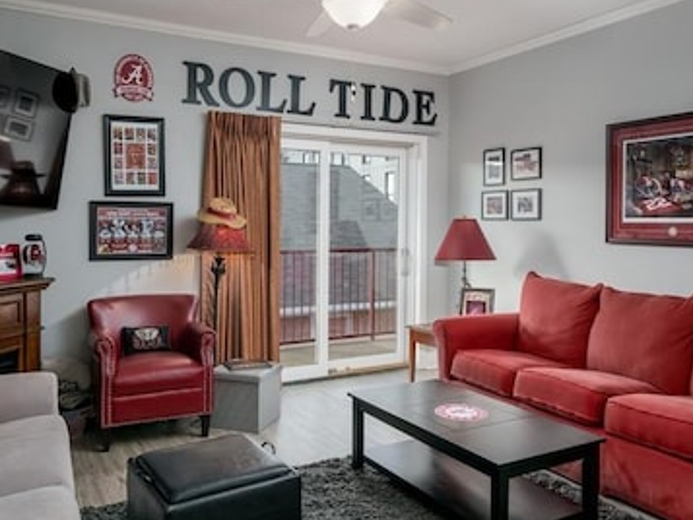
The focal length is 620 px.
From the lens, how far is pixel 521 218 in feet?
15.9

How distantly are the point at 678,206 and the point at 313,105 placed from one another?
272 centimetres

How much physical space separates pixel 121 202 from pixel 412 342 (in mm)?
2368

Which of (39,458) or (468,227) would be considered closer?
(39,458)

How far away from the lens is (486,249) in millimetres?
4763

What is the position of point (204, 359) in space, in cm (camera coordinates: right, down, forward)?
(-86, 60, 377)

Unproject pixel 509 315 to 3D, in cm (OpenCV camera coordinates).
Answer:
(113, 38, 428)

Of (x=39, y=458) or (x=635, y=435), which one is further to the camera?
(x=635, y=435)

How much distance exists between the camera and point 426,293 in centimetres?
558

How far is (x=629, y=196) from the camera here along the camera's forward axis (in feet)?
13.1

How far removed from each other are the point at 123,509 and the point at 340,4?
244 cm

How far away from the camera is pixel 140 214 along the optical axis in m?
4.31

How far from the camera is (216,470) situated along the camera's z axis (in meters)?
2.15

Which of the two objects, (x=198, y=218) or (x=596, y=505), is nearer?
(x=596, y=505)

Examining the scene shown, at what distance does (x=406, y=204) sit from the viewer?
5.63 metres

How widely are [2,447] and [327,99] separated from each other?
351 centimetres

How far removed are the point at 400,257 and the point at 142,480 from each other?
3.76 metres

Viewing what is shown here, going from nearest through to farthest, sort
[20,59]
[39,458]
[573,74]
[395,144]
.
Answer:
[39,458], [20,59], [573,74], [395,144]

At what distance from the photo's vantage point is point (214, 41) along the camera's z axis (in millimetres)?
4477

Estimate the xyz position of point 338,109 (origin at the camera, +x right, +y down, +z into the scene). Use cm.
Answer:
(-6, -124, 501)

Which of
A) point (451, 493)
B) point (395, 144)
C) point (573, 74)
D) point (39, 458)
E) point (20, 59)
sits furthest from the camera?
point (395, 144)

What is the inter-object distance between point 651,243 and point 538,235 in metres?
0.94

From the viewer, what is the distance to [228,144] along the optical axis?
453cm
